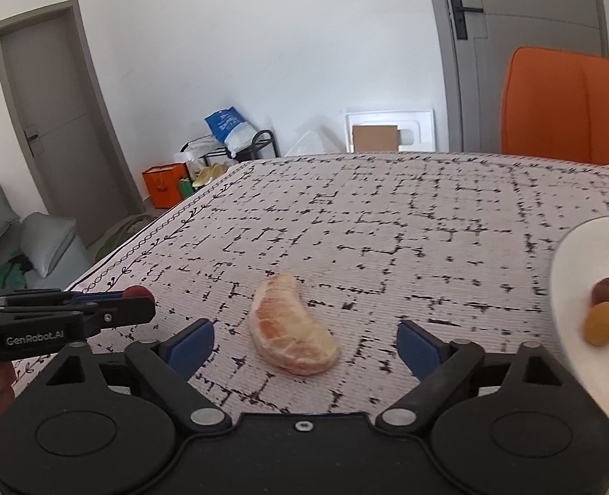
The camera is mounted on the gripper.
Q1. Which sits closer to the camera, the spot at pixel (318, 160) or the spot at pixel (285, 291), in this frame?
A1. The spot at pixel (285, 291).

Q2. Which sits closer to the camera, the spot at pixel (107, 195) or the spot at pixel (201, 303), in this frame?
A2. The spot at pixel (201, 303).

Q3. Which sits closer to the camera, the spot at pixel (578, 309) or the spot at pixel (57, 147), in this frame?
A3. The spot at pixel (578, 309).

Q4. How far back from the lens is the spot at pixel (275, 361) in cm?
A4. 18.0 cm.

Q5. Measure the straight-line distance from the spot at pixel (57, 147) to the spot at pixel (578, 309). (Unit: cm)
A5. 280.0 cm.

